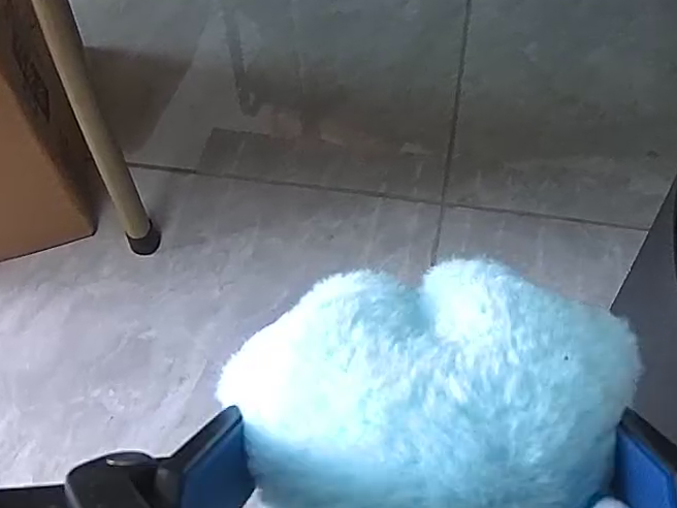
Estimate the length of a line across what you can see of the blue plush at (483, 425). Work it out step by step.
Physical size ≈ 6.6 cm
Edges: (244, 428), (620, 424)
Size in the image = √((620 − 244)² + (428 − 424)²) = 376 px
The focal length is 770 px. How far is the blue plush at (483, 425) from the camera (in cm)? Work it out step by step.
Depth = focal length × physical size / size in the image = 770 × 6.6 / 376 = 13.5 cm
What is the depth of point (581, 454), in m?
0.124
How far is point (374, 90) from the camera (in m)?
0.644
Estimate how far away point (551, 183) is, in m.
0.606
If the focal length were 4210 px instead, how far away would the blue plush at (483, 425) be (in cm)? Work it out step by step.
Depth = focal length × physical size / size in the image = 4210 × 6.6 / 376 = 73.9 cm
